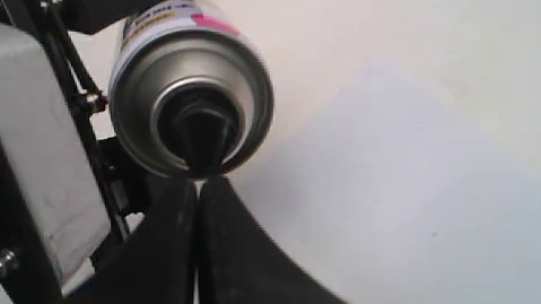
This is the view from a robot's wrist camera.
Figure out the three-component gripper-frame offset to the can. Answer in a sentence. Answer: To land the fingertips on the can, translate the gripper 0.000 m to the left, 0.013 m up and 0.058 m forward.
